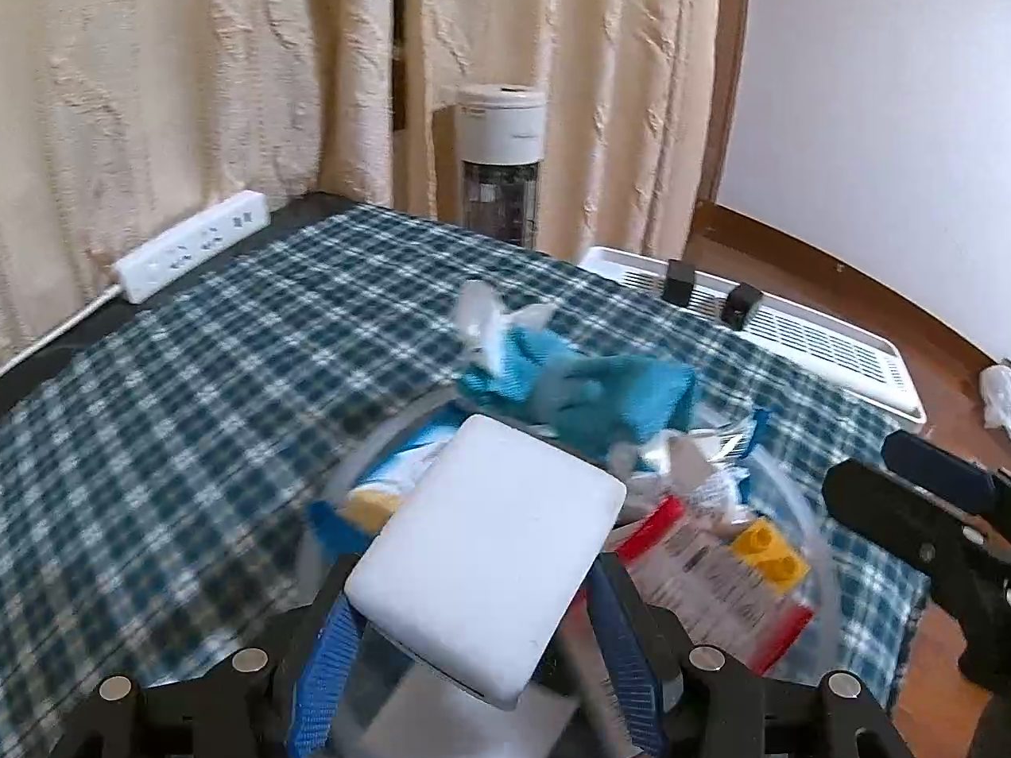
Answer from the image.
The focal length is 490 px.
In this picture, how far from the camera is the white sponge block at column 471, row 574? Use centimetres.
Its depth is about 10.1 centimetres.

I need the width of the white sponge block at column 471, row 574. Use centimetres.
The white sponge block at column 471, row 574: about 4.3 centimetres.

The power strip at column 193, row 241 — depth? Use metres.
0.416 metres from the camera.

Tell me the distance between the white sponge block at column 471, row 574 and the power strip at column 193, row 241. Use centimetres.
Looks like 49.1 centimetres.

